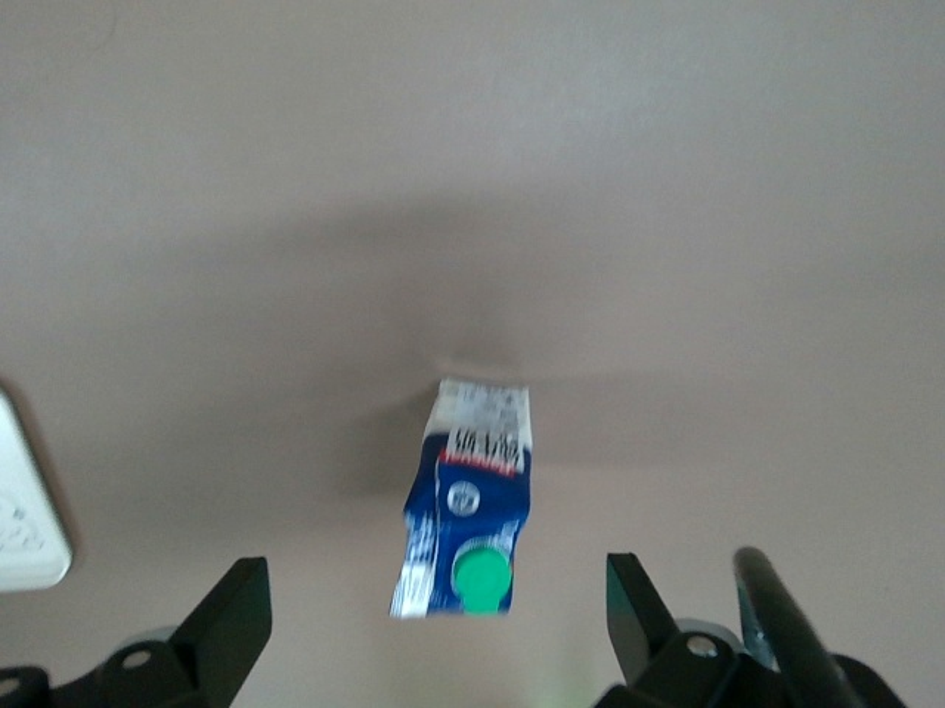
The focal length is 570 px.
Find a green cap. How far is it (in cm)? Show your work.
Position in the image: (480, 571)
Edge pixels: (482, 547), (482, 612)
Span in the image = 612 − 547 = 65 px
True span ≈ 3.6 cm
Distance = focal length × true span / span in the image = 570 × 3.6 / 65 = 31.6 cm
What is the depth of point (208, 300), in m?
0.47
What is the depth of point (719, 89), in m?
0.41
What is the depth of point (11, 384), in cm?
50.0
